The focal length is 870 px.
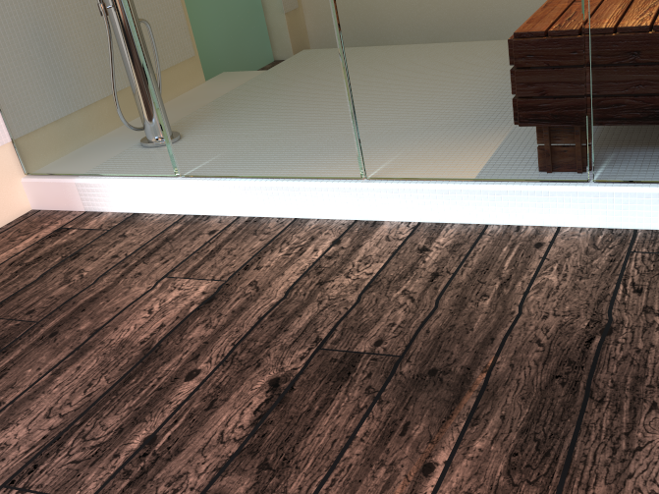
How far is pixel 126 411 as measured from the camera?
76.9 inches

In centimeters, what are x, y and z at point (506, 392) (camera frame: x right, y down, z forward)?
(37, 30, 178)

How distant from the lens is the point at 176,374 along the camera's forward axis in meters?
2.06

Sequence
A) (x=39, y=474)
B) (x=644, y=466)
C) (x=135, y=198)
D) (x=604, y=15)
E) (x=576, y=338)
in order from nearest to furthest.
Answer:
(x=644, y=466) → (x=39, y=474) → (x=576, y=338) → (x=604, y=15) → (x=135, y=198)

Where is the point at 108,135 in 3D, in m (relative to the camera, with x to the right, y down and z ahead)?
(-0.75, -0.38, 3.02)

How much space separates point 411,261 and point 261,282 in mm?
420

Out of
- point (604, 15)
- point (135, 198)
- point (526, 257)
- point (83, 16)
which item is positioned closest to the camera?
point (604, 15)

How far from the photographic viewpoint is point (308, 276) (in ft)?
7.97

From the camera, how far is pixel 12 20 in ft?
9.63

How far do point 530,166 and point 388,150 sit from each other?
16.9 inches

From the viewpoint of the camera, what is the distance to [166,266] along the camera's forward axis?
2641mm

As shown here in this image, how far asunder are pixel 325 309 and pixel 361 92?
69 centimetres

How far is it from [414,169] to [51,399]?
1.21 m

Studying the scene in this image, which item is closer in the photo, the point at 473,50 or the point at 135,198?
the point at 473,50

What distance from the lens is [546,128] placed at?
237 centimetres

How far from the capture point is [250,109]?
8.96ft

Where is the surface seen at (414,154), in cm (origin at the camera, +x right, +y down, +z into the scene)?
(25, -27, 258)

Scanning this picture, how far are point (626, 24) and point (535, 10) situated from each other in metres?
0.23

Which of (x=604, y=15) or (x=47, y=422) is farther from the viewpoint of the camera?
(x=604, y=15)

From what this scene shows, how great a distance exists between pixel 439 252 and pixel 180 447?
0.97 meters

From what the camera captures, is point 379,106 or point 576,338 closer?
point 576,338

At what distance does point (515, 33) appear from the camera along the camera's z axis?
228cm

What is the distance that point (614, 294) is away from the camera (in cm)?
207
